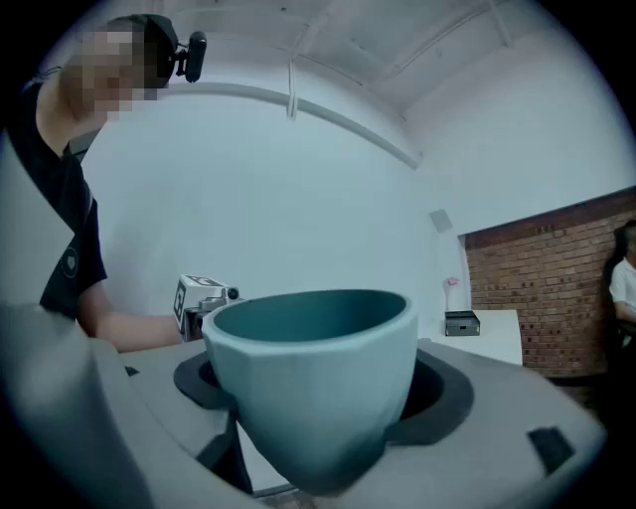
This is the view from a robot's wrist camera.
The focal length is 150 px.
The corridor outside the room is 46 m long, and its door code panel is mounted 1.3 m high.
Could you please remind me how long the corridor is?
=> 46 m
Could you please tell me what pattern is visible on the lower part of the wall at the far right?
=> Reddish-brown brickwork
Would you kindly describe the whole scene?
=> A wide, fisheye view shows a teal cup held between the grey jaws of a gripper in a pale-walled room. On the left, a person in a dark top wears a head-mounted device, and their face is pixelated. On the right there is a white surface with a dark box on it, and part of another person is visible at the edge.
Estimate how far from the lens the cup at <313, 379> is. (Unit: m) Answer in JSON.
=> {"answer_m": 0.040}
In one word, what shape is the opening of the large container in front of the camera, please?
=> Round
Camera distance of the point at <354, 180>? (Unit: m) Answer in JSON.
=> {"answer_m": 0.736}
